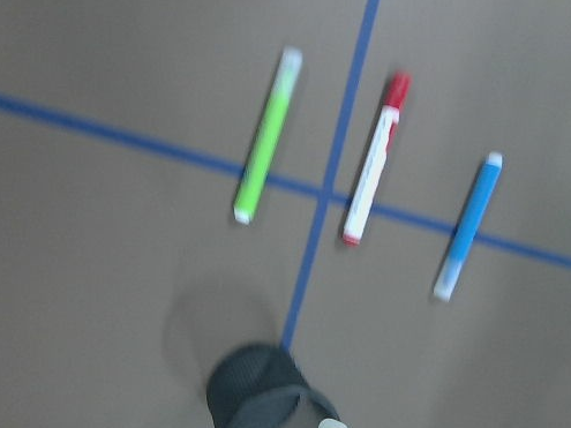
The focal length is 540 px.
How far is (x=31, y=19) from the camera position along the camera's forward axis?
14.54 inches

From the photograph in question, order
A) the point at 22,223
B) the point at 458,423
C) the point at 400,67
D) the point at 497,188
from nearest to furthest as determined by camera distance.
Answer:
1. the point at 22,223
2. the point at 400,67
3. the point at 497,188
4. the point at 458,423

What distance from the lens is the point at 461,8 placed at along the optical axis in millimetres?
438

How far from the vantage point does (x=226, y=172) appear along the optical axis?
1.376ft

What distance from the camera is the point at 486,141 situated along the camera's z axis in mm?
468

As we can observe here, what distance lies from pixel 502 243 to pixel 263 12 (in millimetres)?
296

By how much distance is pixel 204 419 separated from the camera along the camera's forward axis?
45.3 centimetres

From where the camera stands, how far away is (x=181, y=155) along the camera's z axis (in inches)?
16.11

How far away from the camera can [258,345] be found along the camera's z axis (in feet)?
1.480

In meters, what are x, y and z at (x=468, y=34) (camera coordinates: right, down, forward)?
(0.153, -0.150, 0.444)

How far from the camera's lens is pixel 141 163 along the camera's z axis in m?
0.403

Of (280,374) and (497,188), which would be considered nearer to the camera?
(280,374)

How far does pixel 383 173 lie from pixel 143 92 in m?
0.201

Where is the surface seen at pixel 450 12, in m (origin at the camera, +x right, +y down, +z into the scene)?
(0.135, -0.165, 0.437)

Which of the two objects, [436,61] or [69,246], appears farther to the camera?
[436,61]

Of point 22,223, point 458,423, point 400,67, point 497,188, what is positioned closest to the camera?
point 22,223

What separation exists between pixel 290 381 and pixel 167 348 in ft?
0.341

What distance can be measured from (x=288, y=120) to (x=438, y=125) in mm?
132

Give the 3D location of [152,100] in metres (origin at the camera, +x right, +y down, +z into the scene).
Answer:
(-0.096, -0.082, 0.397)

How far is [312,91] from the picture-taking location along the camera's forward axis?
423 mm

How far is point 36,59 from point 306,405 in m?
0.329

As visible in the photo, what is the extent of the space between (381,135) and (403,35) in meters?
0.083

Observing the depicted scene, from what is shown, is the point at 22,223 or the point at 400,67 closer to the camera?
the point at 22,223
